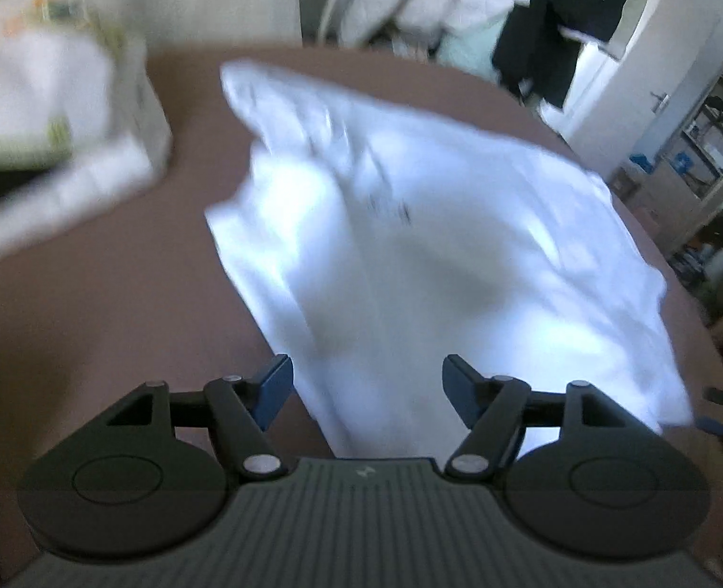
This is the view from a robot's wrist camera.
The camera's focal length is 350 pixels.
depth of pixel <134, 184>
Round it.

9 in

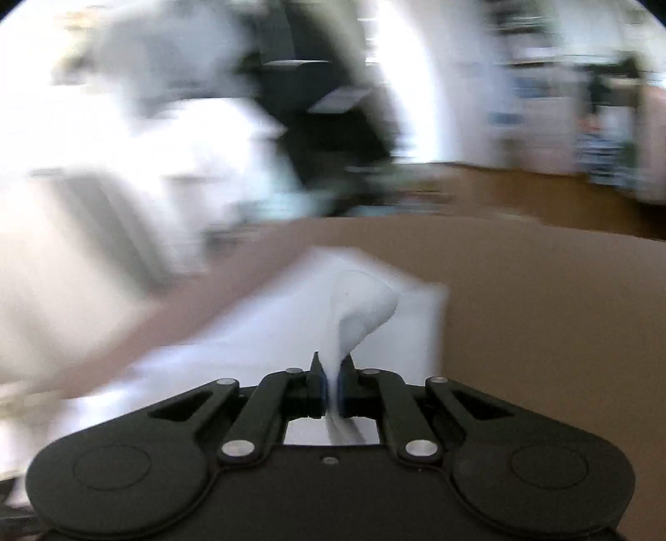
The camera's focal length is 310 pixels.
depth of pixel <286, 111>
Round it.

44 in

